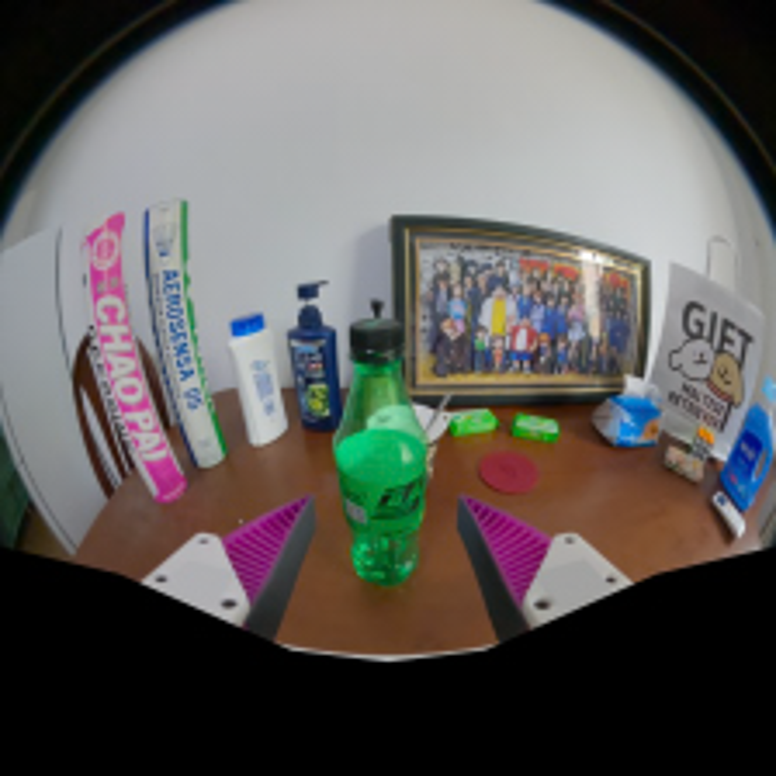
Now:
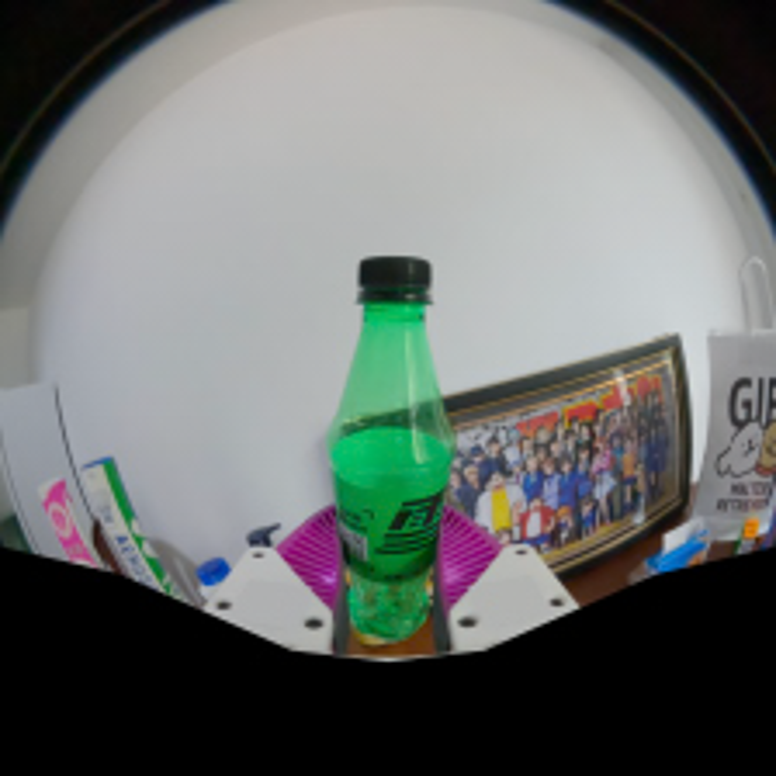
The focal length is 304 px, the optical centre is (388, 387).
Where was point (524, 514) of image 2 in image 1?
[515, 327]
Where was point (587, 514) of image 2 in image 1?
[561, 350]
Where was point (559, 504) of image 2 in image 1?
[542, 329]
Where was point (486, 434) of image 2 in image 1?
[496, 258]
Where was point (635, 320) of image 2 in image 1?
[617, 237]
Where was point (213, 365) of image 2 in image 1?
[276, 168]
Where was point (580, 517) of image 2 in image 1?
[556, 350]
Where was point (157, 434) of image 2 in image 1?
[191, 231]
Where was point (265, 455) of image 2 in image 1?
[306, 244]
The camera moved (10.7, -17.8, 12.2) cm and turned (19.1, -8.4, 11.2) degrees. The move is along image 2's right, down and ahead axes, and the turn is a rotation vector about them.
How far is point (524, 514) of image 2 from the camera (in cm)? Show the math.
Match in image 1: (515, 327)
Lens distortion: too large to triangulate
Depth by eye ~ 38.9 cm
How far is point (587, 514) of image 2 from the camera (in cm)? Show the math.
Match in image 1: (561, 350)
Lens distortion: too large to triangulate
Depth by eye ~ 37.3 cm
